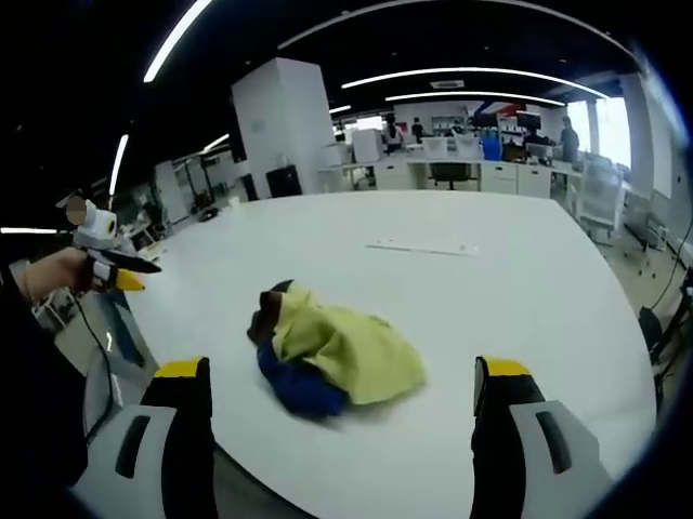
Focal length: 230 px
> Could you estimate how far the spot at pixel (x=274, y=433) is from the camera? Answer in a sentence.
Its depth is about 22.7 cm.
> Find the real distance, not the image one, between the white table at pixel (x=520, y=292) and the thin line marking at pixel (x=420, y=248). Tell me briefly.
Around 28.5 cm.
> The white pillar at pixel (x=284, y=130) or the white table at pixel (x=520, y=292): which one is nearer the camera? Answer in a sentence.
The white table is closest.
